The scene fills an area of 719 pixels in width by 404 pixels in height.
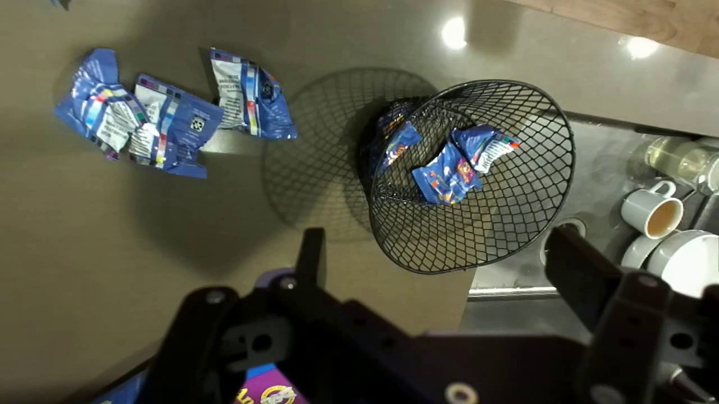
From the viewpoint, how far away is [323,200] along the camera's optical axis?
432 mm

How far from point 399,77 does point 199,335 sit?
1.166ft

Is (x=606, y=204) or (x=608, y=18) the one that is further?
(x=608, y=18)

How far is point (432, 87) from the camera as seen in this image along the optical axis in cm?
41.9

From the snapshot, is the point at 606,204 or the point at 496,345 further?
the point at 606,204

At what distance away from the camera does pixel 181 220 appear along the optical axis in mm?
395

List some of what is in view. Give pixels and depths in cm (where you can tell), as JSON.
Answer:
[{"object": "black basket", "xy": [522, 216]}, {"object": "mug", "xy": [655, 210], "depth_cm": 78.5}]

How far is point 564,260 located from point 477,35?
1.070ft

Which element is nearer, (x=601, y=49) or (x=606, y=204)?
(x=601, y=49)

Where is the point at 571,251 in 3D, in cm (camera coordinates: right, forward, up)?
(7.3, 14.4, -1.7)

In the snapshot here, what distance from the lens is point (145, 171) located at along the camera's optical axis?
36.8 cm

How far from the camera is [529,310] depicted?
2.711ft

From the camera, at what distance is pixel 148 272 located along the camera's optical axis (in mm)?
405

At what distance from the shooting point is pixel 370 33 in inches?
14.96

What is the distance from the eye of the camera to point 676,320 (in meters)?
0.10

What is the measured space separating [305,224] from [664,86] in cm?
46.9

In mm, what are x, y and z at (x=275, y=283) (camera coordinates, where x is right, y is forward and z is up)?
(-24, 114, -22)

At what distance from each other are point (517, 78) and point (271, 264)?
0.33 metres
